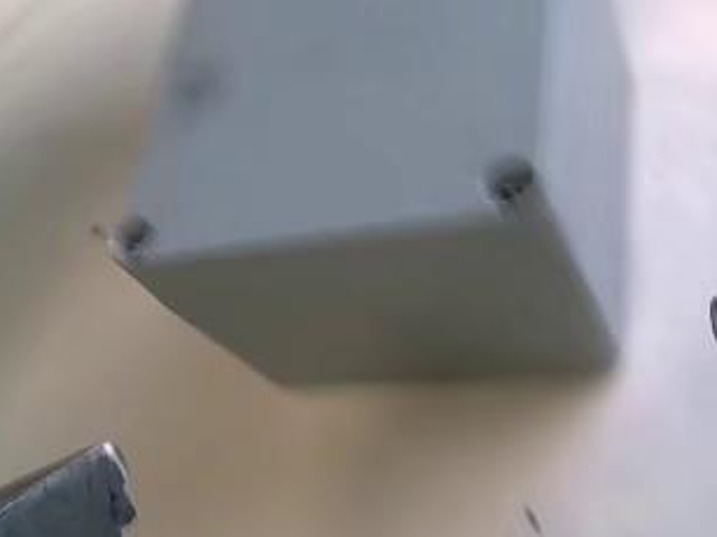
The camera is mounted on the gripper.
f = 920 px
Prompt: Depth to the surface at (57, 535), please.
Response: 89 mm

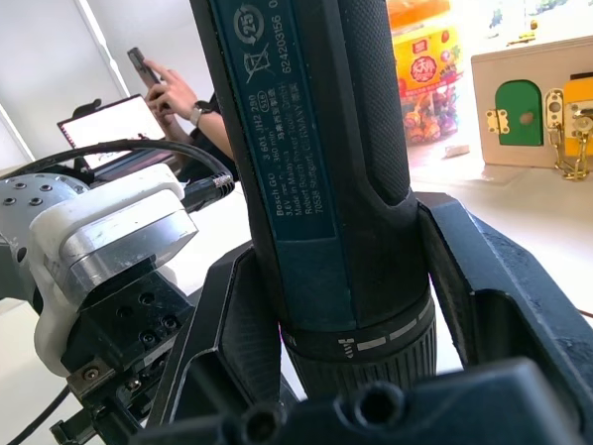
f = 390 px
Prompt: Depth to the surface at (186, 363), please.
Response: 62 mm

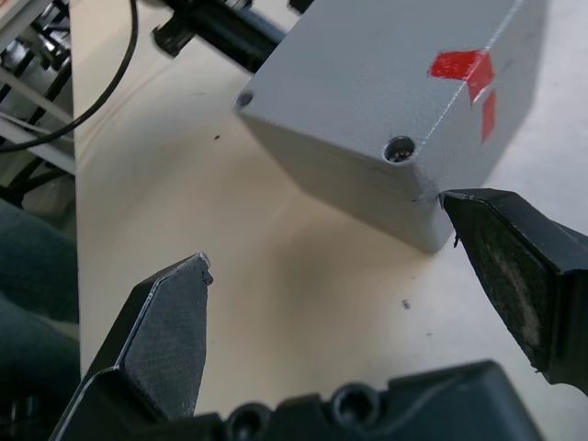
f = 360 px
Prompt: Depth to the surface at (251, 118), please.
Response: 129 mm

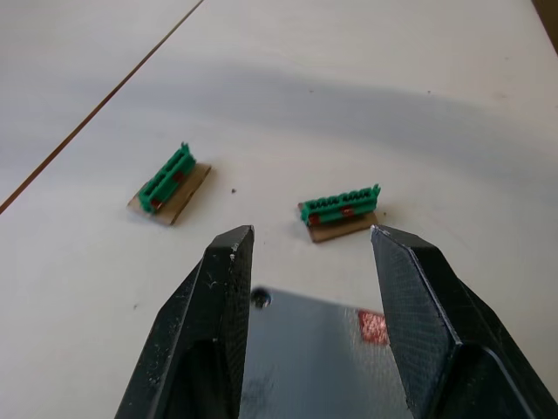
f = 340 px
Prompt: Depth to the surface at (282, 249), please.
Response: 196 mm

